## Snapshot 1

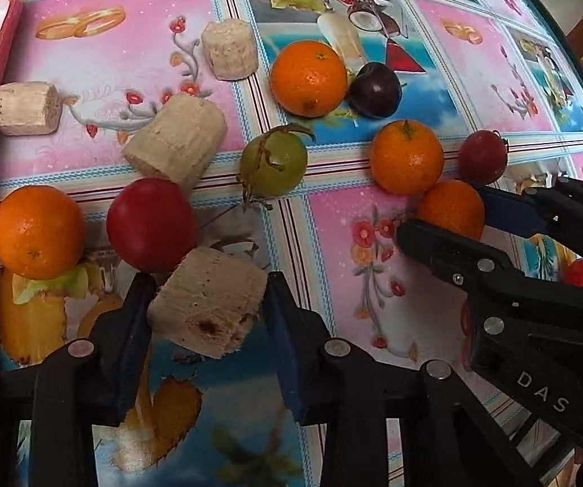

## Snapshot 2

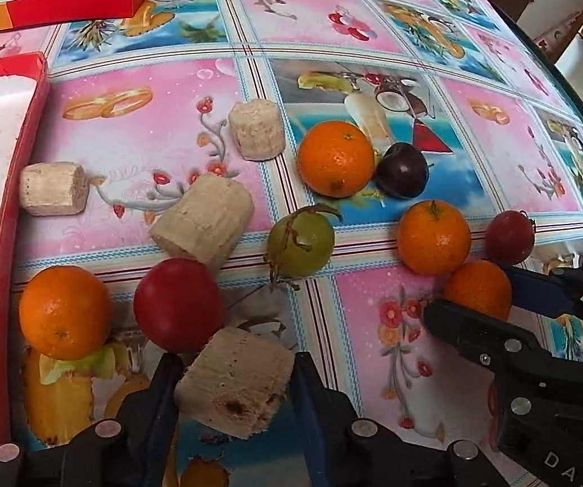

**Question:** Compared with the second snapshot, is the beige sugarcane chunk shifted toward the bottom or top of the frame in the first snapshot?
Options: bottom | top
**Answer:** top

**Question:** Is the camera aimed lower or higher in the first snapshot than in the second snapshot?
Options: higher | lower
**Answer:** lower

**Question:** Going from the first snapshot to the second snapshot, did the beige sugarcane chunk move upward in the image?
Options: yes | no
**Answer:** no

